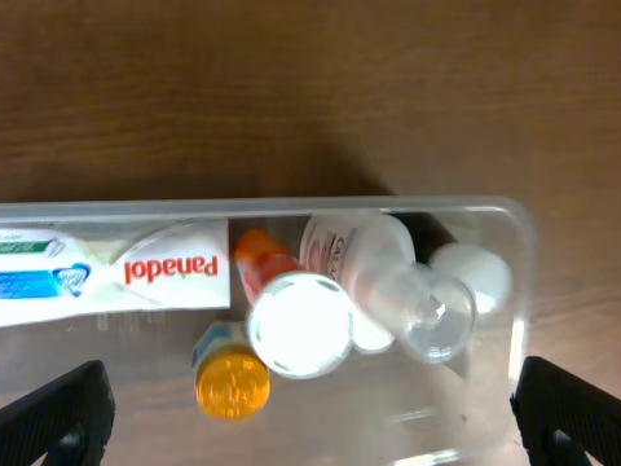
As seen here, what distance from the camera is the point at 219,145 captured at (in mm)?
254

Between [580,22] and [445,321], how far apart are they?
0.286 meters

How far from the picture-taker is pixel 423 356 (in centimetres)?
14.6

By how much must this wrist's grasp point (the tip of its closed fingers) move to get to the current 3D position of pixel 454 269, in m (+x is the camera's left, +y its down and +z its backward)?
(-0.061, -0.018, -0.083)

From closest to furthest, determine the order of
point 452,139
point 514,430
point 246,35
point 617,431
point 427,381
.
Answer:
point 617,431
point 246,35
point 452,139
point 427,381
point 514,430

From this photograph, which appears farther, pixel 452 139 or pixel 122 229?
pixel 452 139

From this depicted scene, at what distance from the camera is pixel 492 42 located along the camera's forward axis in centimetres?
28.7

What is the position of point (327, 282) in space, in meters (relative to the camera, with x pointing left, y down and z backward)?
(-0.006, 0.016, -0.136)

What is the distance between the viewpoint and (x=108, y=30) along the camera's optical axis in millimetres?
231

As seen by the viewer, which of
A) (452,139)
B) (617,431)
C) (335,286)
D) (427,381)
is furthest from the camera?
(427,381)

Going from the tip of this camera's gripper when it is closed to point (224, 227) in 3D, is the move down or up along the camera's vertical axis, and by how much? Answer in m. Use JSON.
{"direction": "up", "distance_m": 0.037}

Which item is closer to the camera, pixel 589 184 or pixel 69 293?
pixel 69 293

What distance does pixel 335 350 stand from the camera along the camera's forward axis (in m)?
0.139

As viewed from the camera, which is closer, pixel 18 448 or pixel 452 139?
pixel 18 448

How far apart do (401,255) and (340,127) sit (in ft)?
0.393

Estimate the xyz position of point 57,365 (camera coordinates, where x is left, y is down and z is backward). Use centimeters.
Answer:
(15.2, 8.0, -25.3)

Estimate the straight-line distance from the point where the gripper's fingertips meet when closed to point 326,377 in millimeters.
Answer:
214

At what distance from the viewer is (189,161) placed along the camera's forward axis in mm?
252

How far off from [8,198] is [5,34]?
86 millimetres

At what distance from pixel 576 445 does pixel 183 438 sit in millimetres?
263

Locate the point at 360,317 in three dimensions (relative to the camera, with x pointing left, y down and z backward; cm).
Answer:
(-2.2, 3.7, -18.3)

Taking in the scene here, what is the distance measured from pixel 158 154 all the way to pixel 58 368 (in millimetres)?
142

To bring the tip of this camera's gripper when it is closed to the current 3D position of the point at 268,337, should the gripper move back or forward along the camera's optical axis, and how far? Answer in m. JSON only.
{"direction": "forward", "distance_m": 0.039}

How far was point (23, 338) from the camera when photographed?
9.68 inches

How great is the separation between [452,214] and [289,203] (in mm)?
120

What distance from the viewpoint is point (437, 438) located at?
1.085 ft

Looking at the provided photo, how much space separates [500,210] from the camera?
0.310 meters
